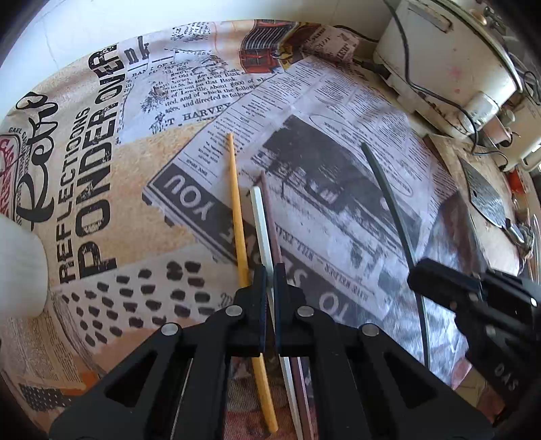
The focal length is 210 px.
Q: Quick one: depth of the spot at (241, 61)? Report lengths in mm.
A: 218 millimetres
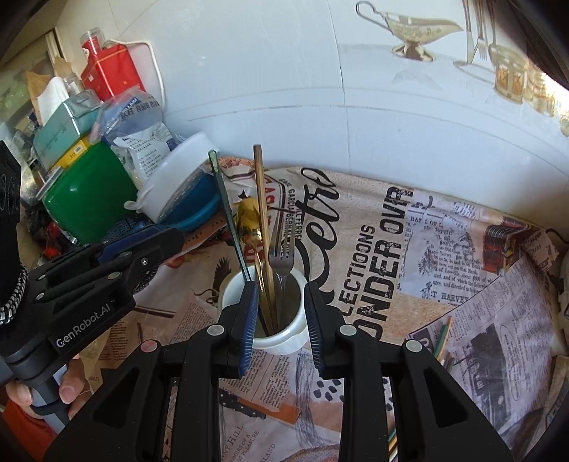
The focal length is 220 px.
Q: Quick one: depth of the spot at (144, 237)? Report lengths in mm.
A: 148 millimetres
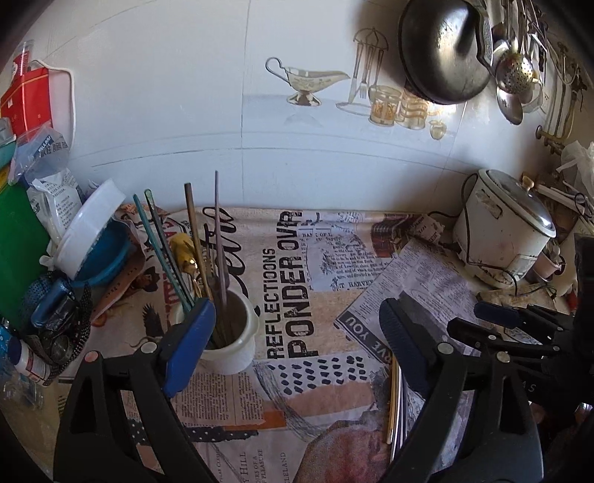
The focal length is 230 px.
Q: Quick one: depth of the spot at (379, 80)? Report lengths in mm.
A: 303 millimetres
